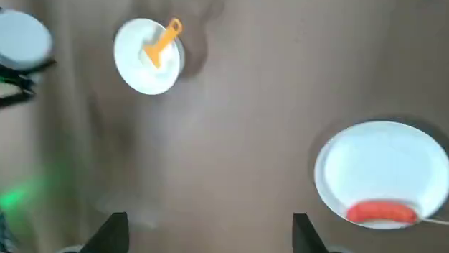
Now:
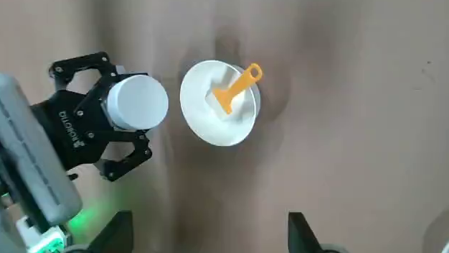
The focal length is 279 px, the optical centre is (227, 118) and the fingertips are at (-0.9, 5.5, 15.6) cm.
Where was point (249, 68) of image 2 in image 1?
[171, 23]
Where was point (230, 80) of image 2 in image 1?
[158, 37]
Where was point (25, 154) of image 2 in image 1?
out of view
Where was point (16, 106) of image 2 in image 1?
out of view
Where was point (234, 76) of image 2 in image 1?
[161, 33]
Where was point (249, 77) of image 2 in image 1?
[172, 31]
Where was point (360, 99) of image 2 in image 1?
[258, 50]
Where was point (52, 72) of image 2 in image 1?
out of view
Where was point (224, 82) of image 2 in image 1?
[153, 40]
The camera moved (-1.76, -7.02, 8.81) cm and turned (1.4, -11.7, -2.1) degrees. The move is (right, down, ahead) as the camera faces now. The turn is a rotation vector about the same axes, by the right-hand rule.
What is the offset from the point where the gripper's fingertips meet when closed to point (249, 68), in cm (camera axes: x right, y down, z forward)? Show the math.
Same point in image 1: (171, 23)
Lens distortion: small
Without the rotation = (171, 23) rotated by (-1.4, 11.7, 2.1) degrees = (232, 31)
Parallax in y = 31 − 68 = -37 px
Pixels from centre = 31 − 118 = -87 px
Depth = (focal length × move down − pixels from centre × move ahead) ÷ parallax = (279 × (-7.02) − (-87) × 8.81) ÷ (-37) = (-1958.58 − (-766.47)) ÷ (-37) = -1192.11 ÷ (-37) = 32.2 cm
Right of the camera = (x − centre x) × depth ÷ focal length = (249 − 227) × 32.2 ÷ 279 = 2.5 cm
Down from the camera = (y − centre y) × depth ÷ focal length = (68 − 118) × 32.2 ÷ 279 = -5.8 cm
From the fingertips = (right, down, depth) − fingertips = (2.5, -5.8, 32.2) − (-0.9, 5.5, 15.6) = (3.4, -11.3, 16.6) cm
Is that point where the fingertips would close? no
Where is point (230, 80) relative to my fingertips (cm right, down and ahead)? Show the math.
Same point in image 1: (158, 37)
Lens distortion: small
Without the rotation = (158, 37) rotated by (-1.4, 11.7, 2.1) degrees = (219, 45)
Parallax in y = 45 − 80 = -35 px
Pixels from centre = 45 − 118 = -73 px
Depth = (focal length × move down − pixels from centre × move ahead) ÷ parallax = (279 × (-7.02) − (-73) × 8.81) ÷ (-35) = (-1958.58 − (-643.13)) ÷ (-35) = -1315.45 ÷ (-35) = 37.6 cm
Right of the camera = (x − centre x) × depth ÷ focal length = (230 − 227) × 37.6 ÷ 279 = 0.4 cm
Down from the camera = (y − centre y) × depth ÷ focal length = (80 − 118) × 37.6 ÷ 279 = -5.1 cm
From the fingertips = (right, down, depth) − fingertips = (0.4, -5.1, 37.6) − (-0.9, 5.5, 15.6) = (1.3, -10.6, 22.0) cm
Is that point where the fingertips would close? no
